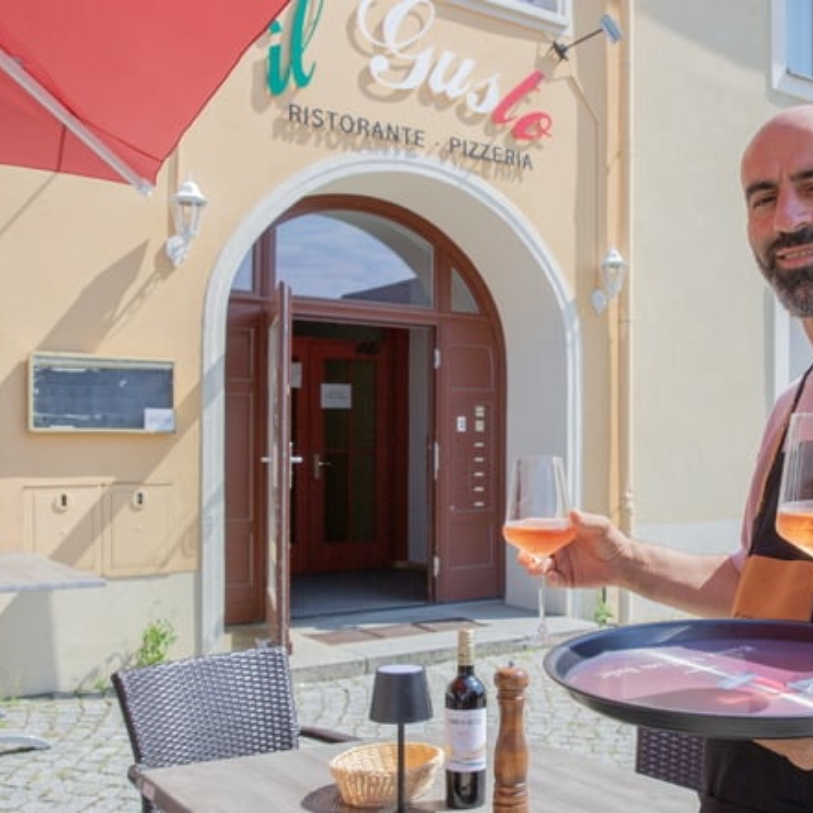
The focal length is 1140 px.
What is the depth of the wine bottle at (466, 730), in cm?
227.9
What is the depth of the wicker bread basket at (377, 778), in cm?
231.4
